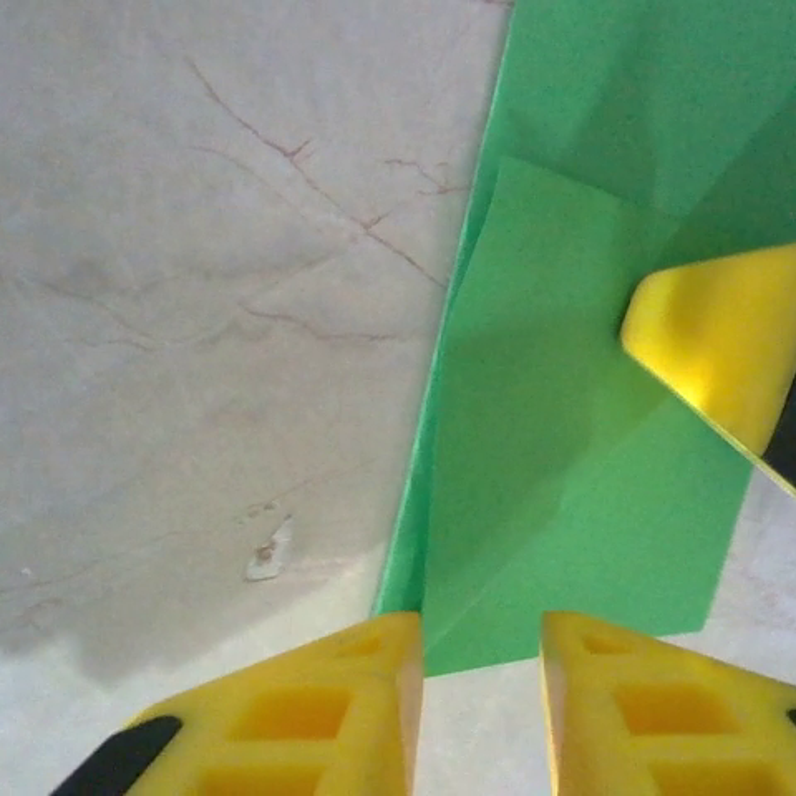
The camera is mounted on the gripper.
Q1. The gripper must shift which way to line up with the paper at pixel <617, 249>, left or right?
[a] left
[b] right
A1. [b]

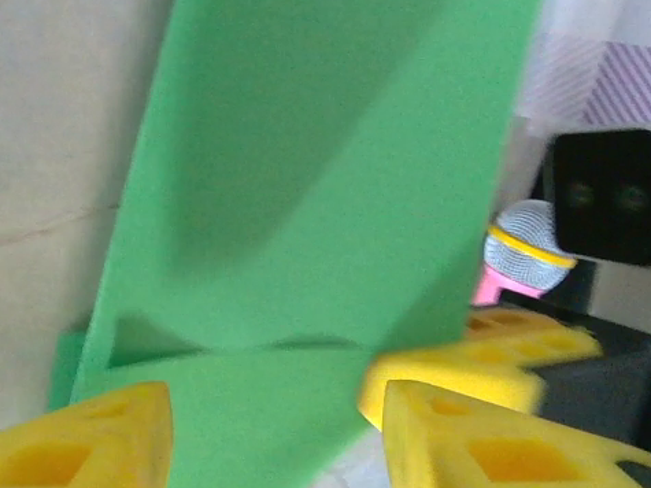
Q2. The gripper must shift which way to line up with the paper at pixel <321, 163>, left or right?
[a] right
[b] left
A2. [a]

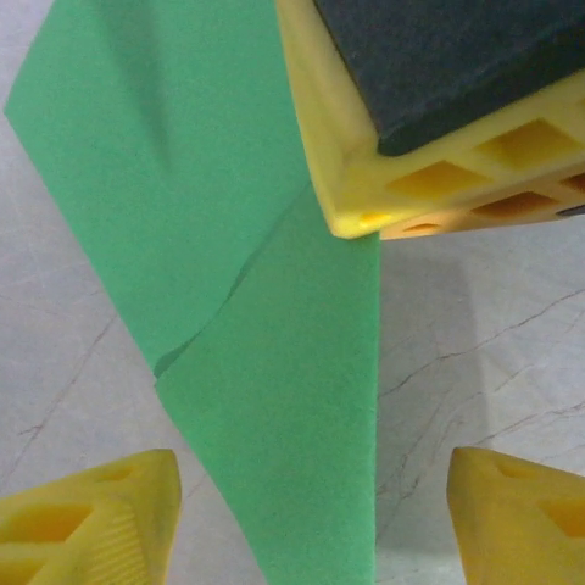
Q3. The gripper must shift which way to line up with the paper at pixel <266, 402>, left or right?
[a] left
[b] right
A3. [a]

